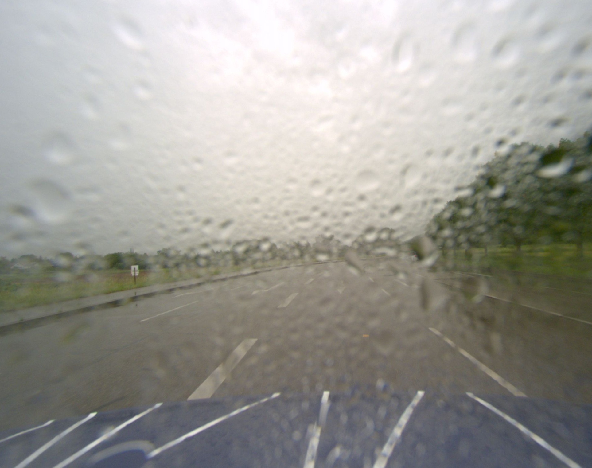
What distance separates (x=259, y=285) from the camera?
15.5 metres

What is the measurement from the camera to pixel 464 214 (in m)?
38.8

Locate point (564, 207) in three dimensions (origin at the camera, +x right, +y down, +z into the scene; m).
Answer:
(23.86, -2.33, 22.35)

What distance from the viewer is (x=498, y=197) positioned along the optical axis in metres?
28.2

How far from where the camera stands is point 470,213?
31469 millimetres

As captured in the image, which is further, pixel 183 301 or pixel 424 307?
pixel 183 301

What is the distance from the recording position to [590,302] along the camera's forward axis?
24.5 ft

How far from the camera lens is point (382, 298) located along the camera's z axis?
9.55 m

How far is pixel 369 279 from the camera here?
16262 millimetres

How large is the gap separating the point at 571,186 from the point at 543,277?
842 cm

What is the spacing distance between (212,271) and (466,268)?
24.0 m

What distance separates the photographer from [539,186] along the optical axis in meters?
19.7

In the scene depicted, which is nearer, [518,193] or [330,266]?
[518,193]

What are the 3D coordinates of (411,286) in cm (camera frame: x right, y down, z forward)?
(538, 245, 1225)

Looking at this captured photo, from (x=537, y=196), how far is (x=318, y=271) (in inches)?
718

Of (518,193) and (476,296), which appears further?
(518,193)

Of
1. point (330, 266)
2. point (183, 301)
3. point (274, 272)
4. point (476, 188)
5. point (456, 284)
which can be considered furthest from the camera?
point (476, 188)

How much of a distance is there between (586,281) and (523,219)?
1784 cm

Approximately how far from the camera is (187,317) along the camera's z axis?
322 inches

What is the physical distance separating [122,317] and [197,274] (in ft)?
48.3

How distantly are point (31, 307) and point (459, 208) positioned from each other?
51501mm

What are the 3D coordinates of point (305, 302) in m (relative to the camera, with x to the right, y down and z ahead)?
(0.38, 2.34, 9.38)

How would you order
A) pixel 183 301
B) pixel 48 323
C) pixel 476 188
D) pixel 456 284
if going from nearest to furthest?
1. pixel 48 323
2. pixel 183 301
3. pixel 456 284
4. pixel 476 188
